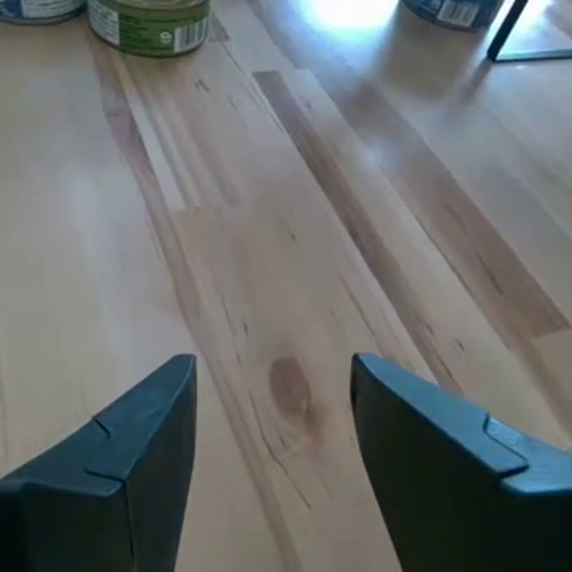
The lateral and vertical move bringing the gripper in line with the green-labelled can located at (156, 29) is 60 millimeters to the left and 95 millimeters up.
Looking down the gripper's axis, the fingertips are behind the green-labelled can located at (156, 29) by 266 millimeters.
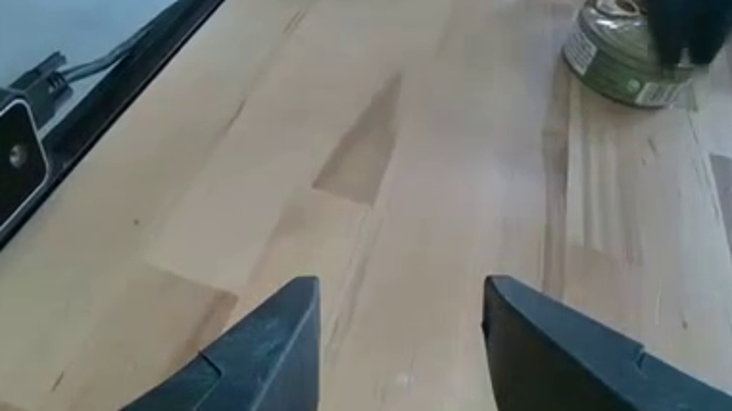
The lateral and vertical move bringing the gripper in line with the can located at (606, 50) is 145 millimeters to the right and 5 millimeters up.
Looking down the gripper's axis, the fingertips are behind the can located at (606, 50) by 296 millimeters.
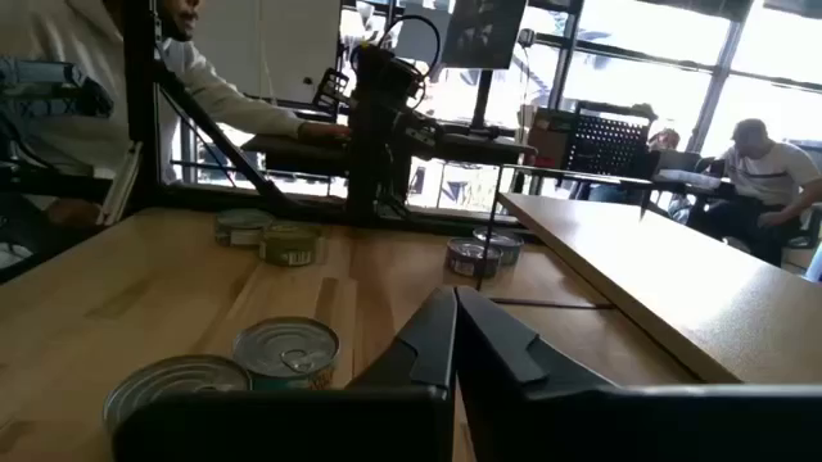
The lateral and vertical move bringing the gripper in line with the green-labelled can located at (287, 348) is 119 millimeters to the left and 153 millimeters down.
Looking down the gripper's axis, the fingertips are behind the green-labelled can located at (287, 348) by 189 millimeters.
